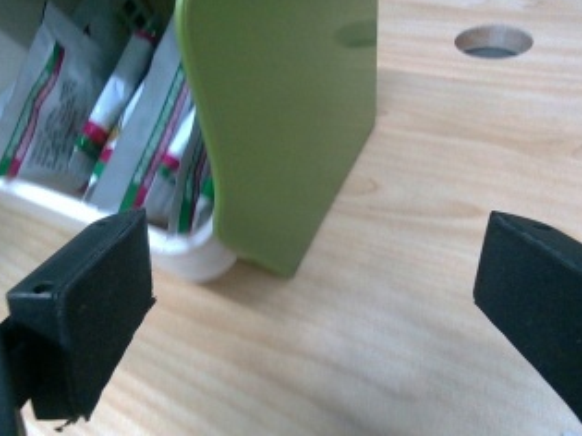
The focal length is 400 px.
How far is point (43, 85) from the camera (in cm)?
16.5
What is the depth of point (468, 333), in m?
0.152
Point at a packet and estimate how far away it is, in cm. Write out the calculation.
Pixel: (65, 71)
Edges: (27, 178), (88, 38)
Size in pixels = sqrt((88 - 27)^2 + (178 - 38)^2) = 153 px
True size ≈ 6.7 cm
Distance = focal length * true size / size in pixels = 400 * 6.7 / 153 = 17.5 cm
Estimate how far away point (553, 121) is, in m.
0.220
